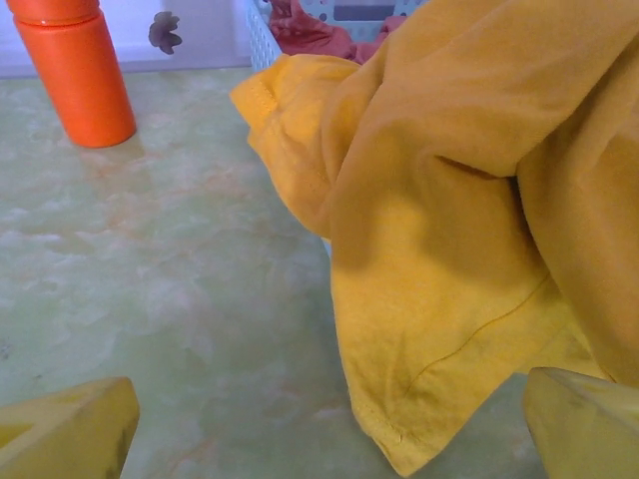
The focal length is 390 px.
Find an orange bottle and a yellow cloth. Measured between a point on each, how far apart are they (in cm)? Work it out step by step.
Orange bottle: pixel (74, 75), depth ≈ 25.8 cm
Yellow cloth: pixel (468, 200), depth ≈ 11.6 cm
Gap across the image ≈ 23.3 cm
Depth gap = 25.8 − 11.6 = 14.2 cm
Distance = √(gap across the image² + depth gap²) = √(23.3² + 14.2²) = 27.3 cm
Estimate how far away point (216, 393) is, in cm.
18.8
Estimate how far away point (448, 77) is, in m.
0.119
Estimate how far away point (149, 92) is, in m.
0.364
